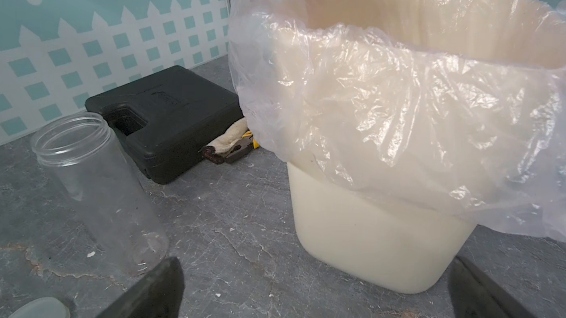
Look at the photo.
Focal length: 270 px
Give the horizontal offset in the image from the fingertips to the bin seen at 376,247. Tell me briefly. -> For the bin seen at 376,247: 2.2 inches right.
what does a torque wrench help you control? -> how tightly a bolt is turned
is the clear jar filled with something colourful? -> no, it looks empty
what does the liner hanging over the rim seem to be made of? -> thin translucent plastic
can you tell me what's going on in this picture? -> a cream bin with a plastic liner stands on a worn grey surface near an open clear jar and a black case, with a teal and white patterned backdrop behind.
The bin seen at 376,247 — how far ahead of the fingertips along the approach axis? Tell me briefly. -> 4.7 inches more.
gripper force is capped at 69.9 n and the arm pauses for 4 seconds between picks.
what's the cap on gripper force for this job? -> 69.9 n
